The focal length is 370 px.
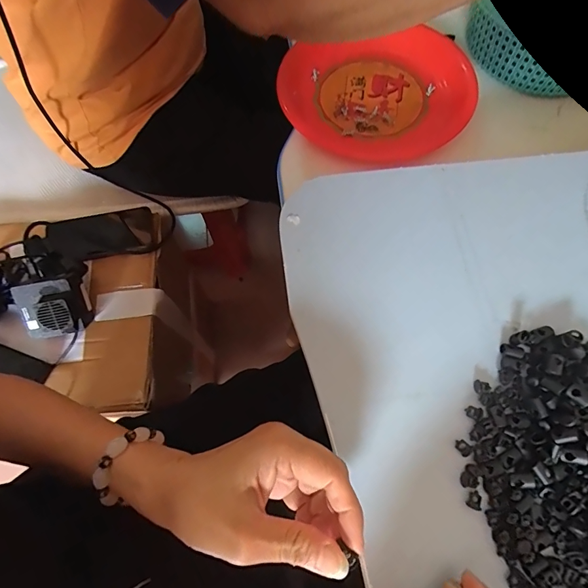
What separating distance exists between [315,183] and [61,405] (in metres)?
0.287

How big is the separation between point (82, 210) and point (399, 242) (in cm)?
58.7

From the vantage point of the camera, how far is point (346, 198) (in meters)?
0.328

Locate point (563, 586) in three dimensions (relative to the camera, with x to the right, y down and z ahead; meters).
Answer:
(0.170, 0.185, 0.235)

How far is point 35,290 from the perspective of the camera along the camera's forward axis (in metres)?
0.479

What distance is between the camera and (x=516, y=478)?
0.840 ft

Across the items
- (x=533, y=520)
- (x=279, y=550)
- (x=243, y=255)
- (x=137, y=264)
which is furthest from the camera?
(x=243, y=255)

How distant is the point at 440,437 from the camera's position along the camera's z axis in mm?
270

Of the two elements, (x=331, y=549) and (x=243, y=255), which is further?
(x=243, y=255)

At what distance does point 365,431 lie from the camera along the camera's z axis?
0.273m

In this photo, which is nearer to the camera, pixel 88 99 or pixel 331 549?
pixel 331 549

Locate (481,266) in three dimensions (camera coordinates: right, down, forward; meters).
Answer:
(0.159, -0.023, 0.316)

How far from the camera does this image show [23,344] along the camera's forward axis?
530 millimetres

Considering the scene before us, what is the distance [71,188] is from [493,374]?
2.226 ft

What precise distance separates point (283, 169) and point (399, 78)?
0.628ft

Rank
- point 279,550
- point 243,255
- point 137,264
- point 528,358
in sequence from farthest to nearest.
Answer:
point 243,255 → point 137,264 → point 528,358 → point 279,550

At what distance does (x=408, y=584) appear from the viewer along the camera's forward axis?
0.791ft

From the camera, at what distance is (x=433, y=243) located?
1.068 ft

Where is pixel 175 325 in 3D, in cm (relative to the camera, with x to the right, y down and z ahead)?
(-20.4, 5.5, 64.3)

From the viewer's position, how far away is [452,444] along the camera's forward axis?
0.269 meters

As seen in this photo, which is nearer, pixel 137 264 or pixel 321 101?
pixel 321 101

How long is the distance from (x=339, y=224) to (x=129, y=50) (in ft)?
1.155
